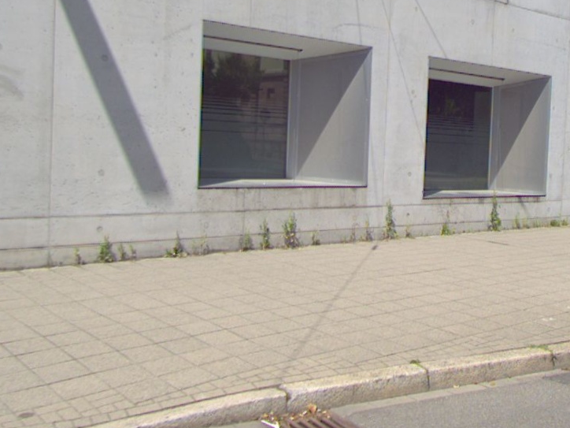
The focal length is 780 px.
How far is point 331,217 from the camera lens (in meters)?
10.8

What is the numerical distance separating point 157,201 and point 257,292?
2290 millimetres

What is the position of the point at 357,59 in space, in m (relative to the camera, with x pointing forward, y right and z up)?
(10.92, 1.04, 2.10)

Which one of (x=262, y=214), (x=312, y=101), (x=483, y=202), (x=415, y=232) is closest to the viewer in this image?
(x=262, y=214)

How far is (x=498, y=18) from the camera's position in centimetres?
1258

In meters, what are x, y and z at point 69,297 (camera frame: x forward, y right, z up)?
(7.17, -1.84, -0.69)

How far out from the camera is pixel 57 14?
8330 mm

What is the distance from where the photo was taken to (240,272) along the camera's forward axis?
8416 mm

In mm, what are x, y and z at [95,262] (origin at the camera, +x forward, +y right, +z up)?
(8719, -1987, -491)

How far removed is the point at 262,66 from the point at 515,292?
6881 millimetres

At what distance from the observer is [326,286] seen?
7.76 metres

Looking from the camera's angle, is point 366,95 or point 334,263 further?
point 366,95

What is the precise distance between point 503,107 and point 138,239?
24.5 ft

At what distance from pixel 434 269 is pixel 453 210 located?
3.59 m

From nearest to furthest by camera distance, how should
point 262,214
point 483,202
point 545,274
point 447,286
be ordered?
1. point 447,286
2. point 545,274
3. point 262,214
4. point 483,202

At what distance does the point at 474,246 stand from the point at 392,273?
2.62 m

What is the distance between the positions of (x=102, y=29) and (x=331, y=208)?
3.84 metres

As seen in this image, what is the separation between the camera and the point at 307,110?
1089 centimetres

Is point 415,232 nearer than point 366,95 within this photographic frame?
No

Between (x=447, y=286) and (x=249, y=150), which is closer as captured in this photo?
(x=447, y=286)

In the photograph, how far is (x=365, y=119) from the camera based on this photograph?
36.3 feet

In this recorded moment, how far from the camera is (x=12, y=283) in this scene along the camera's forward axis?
7.70 meters

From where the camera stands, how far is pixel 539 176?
1375 cm
